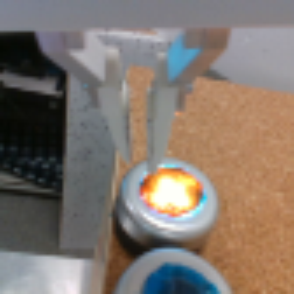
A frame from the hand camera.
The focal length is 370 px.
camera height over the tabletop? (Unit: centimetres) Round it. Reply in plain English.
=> The camera is 22 centimetres above the tabletop.
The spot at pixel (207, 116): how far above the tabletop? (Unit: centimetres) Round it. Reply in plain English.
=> The spot at pixel (207, 116) is 0 centimetres above the tabletop.
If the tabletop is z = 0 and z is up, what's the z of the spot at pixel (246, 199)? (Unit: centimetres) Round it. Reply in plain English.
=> Measured up from the tabletop, the spot at pixel (246, 199) is at 0 centimetres.
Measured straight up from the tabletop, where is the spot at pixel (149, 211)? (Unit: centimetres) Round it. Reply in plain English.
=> Measured up from the tabletop, the spot at pixel (149, 211) is at 4 centimetres.
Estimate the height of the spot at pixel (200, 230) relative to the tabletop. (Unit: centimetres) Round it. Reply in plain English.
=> The spot at pixel (200, 230) is 3 centimetres above the tabletop.
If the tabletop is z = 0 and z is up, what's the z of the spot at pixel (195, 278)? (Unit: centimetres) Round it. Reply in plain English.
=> The spot at pixel (195, 278) is 4 centimetres above the tabletop.
